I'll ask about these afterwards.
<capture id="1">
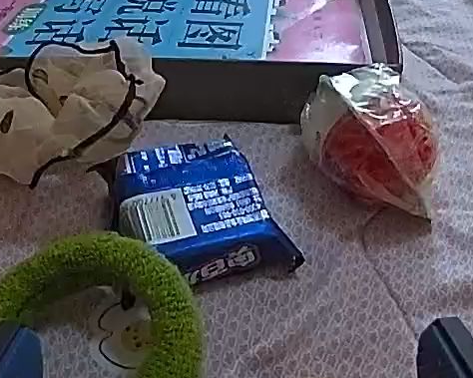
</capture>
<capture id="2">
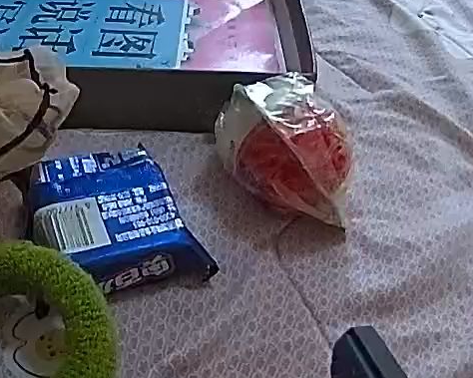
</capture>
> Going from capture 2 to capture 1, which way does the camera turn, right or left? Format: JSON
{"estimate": "left"}
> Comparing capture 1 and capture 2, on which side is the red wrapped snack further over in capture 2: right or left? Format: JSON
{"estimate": "left"}
